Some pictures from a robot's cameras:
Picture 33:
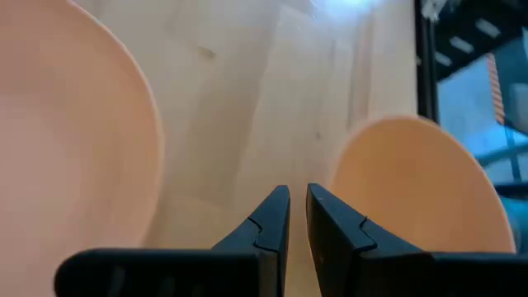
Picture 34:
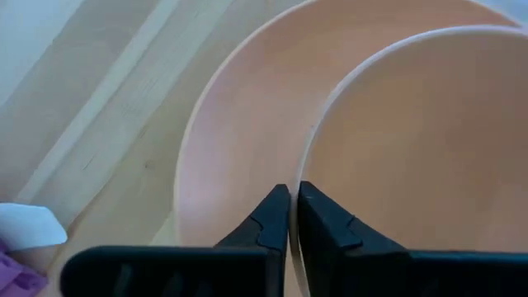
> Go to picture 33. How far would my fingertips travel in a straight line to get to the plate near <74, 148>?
5.8 inches.
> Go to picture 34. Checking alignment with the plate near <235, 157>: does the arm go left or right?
Left.
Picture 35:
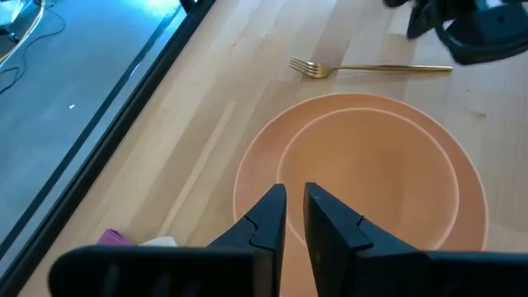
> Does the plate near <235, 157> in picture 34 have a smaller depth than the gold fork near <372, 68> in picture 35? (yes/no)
Yes.
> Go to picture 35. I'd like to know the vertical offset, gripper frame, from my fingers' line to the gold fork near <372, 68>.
Up by 1.5 inches.
